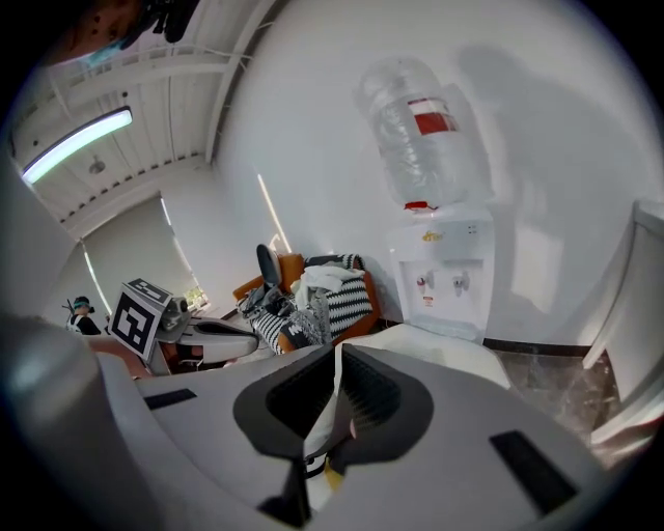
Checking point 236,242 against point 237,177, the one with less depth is point 237,177.
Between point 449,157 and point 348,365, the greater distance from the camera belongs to point 449,157.
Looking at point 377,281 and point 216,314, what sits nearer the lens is point 377,281.
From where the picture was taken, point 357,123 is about 59 centimeters away.
